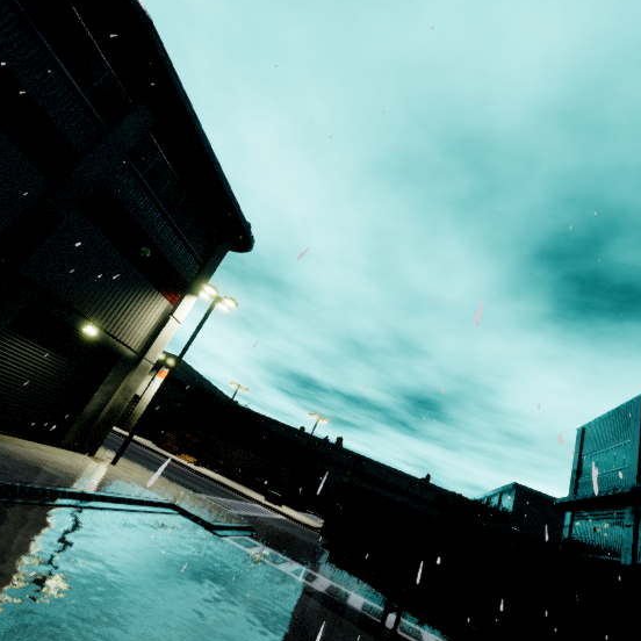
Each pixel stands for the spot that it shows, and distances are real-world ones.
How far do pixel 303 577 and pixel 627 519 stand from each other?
17800mm

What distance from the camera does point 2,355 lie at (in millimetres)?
13433

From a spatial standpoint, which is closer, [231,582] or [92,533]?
[92,533]

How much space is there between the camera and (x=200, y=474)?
118ft

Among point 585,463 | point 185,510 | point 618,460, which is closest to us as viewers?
point 185,510

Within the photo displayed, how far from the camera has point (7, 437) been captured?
44.7ft

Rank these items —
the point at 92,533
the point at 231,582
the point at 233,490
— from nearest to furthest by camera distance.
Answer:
the point at 92,533 → the point at 231,582 → the point at 233,490

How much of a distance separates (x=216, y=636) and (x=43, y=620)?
289 cm

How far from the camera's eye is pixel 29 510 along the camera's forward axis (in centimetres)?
856

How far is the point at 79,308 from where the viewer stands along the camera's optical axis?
49.8 ft

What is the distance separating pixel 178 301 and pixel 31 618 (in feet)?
53.6

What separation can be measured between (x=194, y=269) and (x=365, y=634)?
17.6 metres

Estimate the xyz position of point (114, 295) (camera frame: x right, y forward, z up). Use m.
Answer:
(-8.91, 16.48, 1.06)

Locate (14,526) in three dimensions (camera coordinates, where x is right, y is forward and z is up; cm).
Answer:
(-597, 740, -404)

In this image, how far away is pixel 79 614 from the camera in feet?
17.9

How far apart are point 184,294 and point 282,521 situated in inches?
766

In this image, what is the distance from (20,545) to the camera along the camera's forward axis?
22.2 feet

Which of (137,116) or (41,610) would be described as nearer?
(41,610)

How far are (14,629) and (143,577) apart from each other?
3.42 metres

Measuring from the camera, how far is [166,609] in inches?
266

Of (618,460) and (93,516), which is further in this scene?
(618,460)

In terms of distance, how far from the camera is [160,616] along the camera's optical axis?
6412mm

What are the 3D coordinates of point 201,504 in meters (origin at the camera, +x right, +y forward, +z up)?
(-5.70, 17.86, -8.85)
